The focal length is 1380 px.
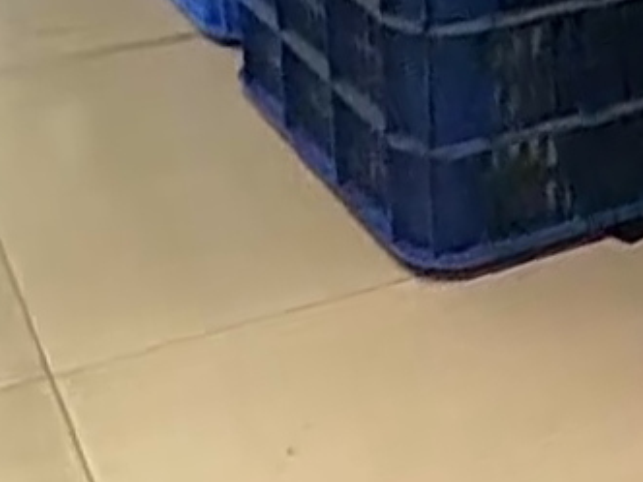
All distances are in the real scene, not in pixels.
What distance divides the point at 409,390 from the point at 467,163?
0.164 metres

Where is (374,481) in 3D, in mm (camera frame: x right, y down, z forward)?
(31, 140, 807)

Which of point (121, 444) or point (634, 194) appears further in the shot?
point (634, 194)

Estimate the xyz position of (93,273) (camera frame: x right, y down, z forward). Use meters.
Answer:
(-0.216, 0.031, 1.354)

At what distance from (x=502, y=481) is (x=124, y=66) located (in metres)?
0.682

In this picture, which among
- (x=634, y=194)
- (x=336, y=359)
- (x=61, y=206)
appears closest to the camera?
(x=336, y=359)

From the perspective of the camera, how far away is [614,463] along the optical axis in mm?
822

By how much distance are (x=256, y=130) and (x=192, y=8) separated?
134mm

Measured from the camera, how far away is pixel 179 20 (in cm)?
136.7

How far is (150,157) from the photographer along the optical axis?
1.366 metres

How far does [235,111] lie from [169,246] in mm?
149

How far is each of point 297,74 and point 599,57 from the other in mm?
278

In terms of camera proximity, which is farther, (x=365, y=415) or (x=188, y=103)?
(x=188, y=103)

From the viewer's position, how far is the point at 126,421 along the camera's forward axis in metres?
0.841

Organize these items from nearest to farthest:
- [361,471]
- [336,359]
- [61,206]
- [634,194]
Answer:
[361,471] < [336,359] < [634,194] < [61,206]

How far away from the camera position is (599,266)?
1004mm

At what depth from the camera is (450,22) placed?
0.876 metres

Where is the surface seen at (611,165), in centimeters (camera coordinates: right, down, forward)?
(21.3, -5.5, 99.7)

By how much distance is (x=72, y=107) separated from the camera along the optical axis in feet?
4.421

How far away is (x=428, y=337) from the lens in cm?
93.5

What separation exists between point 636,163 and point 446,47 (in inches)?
8.22

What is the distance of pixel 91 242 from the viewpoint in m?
1.353

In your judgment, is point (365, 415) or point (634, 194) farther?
point (634, 194)
